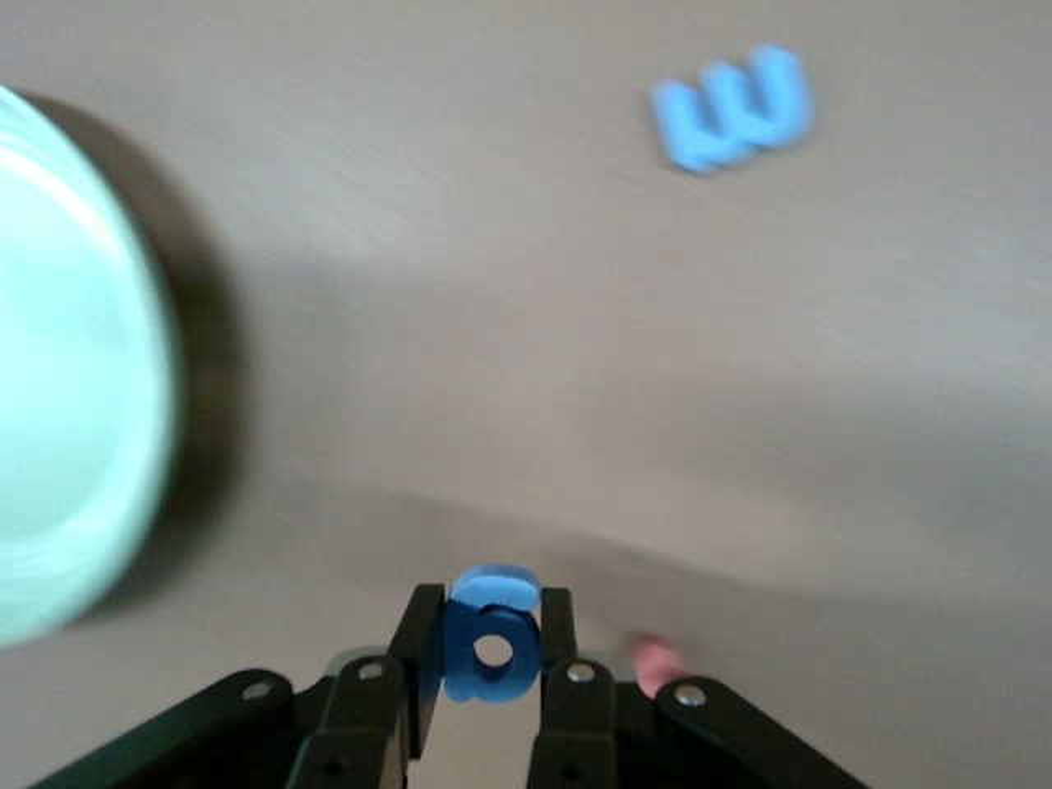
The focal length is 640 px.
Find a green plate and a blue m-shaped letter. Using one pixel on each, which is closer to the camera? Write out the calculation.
Green plate: at (89, 362), depth ≈ 22.1 cm
Blue m-shaped letter: at (768, 114), depth ≈ 17.8 cm
Depths: 17.8 < 22.1
Closer: blue m-shaped letter
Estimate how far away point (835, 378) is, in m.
0.191
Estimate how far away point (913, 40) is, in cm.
17.6
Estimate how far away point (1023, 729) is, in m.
0.197
